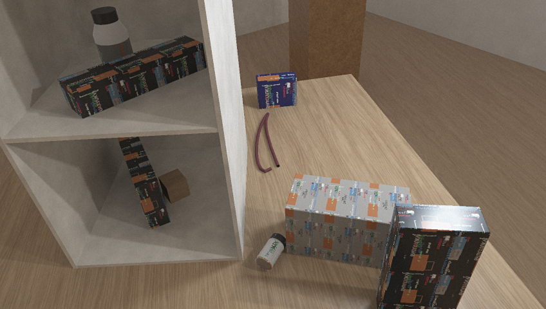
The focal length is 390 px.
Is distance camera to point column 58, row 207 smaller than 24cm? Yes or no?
no
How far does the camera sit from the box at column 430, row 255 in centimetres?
roughly 40.2cm
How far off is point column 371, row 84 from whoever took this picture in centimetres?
roughly 269.1cm
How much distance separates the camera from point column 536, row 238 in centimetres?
roughly 159.5cm
